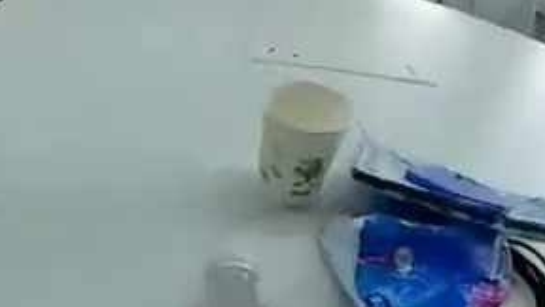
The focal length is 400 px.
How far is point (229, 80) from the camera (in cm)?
45.8
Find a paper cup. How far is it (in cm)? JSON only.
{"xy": [307, 116], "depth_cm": 28.1}
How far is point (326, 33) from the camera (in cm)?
64.5
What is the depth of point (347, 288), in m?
0.244
